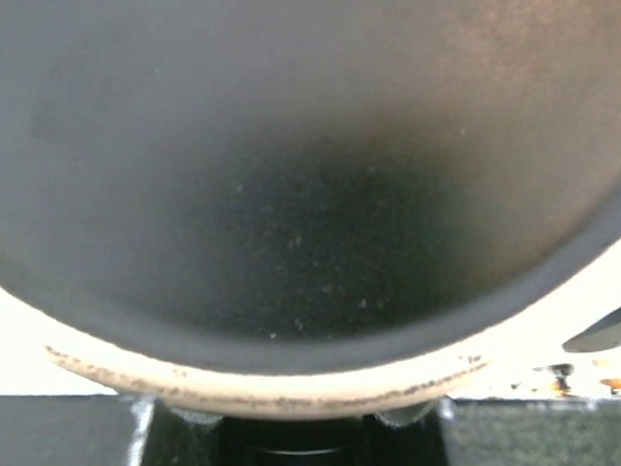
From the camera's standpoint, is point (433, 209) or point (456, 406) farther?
point (433, 209)

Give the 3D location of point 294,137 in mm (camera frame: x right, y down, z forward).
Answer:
(-2, -12, 57)

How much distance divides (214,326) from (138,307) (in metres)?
0.010

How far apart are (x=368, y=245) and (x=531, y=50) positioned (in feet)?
0.101

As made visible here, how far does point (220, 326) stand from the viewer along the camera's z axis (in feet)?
0.206

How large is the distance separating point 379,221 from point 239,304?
0.021 meters

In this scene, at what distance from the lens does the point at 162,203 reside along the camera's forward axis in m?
0.059

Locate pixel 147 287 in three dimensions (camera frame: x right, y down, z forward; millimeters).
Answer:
(-22, 7, 61)

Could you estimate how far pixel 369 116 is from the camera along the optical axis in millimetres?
58

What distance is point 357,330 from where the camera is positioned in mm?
64

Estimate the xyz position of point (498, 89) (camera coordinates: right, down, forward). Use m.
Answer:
(0.023, -0.017, 0.058)

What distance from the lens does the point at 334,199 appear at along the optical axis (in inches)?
2.33

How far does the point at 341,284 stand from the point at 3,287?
4.4 cm

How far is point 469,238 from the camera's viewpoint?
0.062 m

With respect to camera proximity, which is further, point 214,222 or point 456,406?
point 214,222

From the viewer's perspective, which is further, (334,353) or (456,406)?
(334,353)

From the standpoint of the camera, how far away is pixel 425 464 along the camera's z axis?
3.0 centimetres

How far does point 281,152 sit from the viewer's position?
58 millimetres

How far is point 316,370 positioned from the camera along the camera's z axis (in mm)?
64
